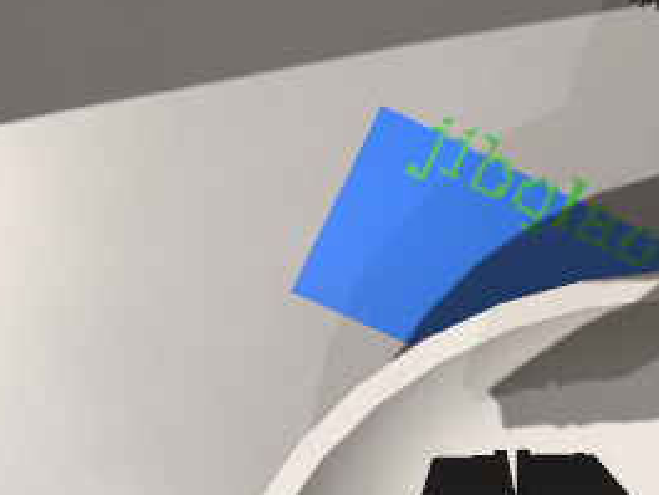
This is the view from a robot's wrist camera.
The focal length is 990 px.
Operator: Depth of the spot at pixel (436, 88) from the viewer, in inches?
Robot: 4.5 in
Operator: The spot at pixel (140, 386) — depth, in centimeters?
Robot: 12.9 cm
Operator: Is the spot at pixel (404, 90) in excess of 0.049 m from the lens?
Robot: Yes
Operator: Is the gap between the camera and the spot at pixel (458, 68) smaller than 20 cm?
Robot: Yes
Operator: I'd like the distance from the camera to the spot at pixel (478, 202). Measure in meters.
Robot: 0.119 m
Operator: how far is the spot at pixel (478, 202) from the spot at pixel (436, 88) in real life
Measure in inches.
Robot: 0.6 in
